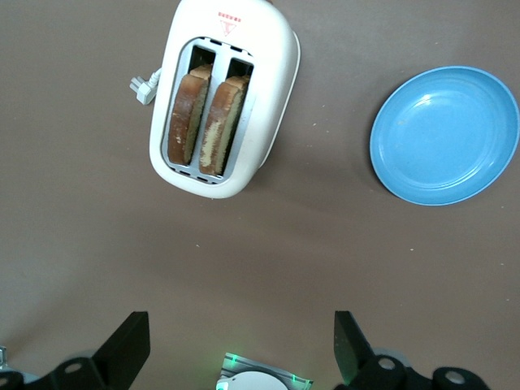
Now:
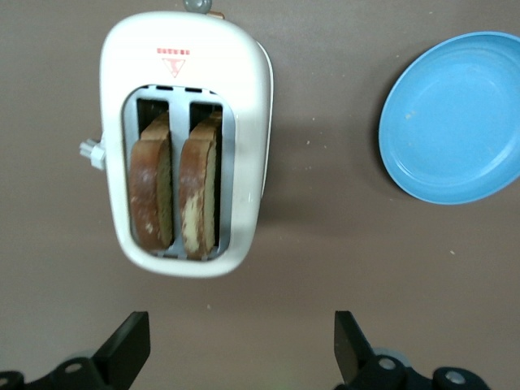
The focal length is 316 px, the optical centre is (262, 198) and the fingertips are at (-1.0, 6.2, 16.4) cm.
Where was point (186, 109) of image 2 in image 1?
[227, 62]
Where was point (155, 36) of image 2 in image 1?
[219, 4]
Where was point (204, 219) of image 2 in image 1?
[219, 143]
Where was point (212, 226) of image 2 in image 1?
[223, 156]
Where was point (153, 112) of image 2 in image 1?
[200, 62]
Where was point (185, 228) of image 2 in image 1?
[205, 145]
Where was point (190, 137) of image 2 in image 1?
[225, 81]
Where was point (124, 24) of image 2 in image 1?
out of view
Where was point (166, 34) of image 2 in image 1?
[228, 4]
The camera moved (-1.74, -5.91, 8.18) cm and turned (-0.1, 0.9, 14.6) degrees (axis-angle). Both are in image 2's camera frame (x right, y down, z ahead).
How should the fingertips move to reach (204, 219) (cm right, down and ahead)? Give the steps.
Match in image 1: (219, 143)
Lens distortion: small
Corrected for the turn = (219, 143) rotated by (0.1, -0.9, -14.6) degrees = (201, 156)
Shift in y = 156 − 219 = -63 px
Pixels from centre = 156 − 198 = -42 px
Depth = (focal length × move down − pixels from centre × move ahead) ÷ shift = (316 × (-5.91) − (-42) × 8.18) ÷ (-63) = (-1867.56 − (-343.56)) ÷ (-63) = -1524 ÷ (-63) = 24.2 cm
Right of the camera = (x − centre x) × depth ÷ focal length = (204 − 262) × 24.2 ÷ 316 = -4.4 cm
Down from the camera = (y − centre y) × depth ÷ focal length = (219 − 198) × 24.2 ÷ 316 = 1.6 cm
Offset = (right, down, depth) − fingertips = (-4.4, 1.6, 24.2) − (-1.0, 6.2, 16.4) = (-3.4, -4.6, 7.8) cm
If I closed now, would that point be between the fingertips? no
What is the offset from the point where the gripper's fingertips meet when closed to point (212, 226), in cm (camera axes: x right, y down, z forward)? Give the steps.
Match in image 1: (223, 156)
Lens distortion: small
Corrected for the turn = (223, 156) rotated by (0.1, -0.9, -14.6) degrees = (209, 167)
Shift in y = 167 − 226 = -59 px
Pixels from centre = 167 − 198 = -31 px
Depth = (focal length × move down − pixels from centre × move ahead) ÷ shift = (316 × (-5.91) − (-31) × 8.18) ÷ (-59) = (-1867.56 − (-253.58)) ÷ (-59) = -1613.98 ÷ (-59) = 27.4 cm
Right of the camera = (x − centre x) × depth ÷ focal length = (212 − 262) × 27.4 ÷ 316 = -4.3 cm
Down from the camera = (y − centre y) × depth ÷ focal length = (226 − 198) × 27.4 ÷ 316 = 2.4 cm
Offset = (right, down, depth) − fingertips = (-4.3, 2.4, 27.4) − (-1.0, 6.2, 16.4) = (-3.3, -3.8, 11.0) cm
If I closed now, would that point be between the fingertips? no
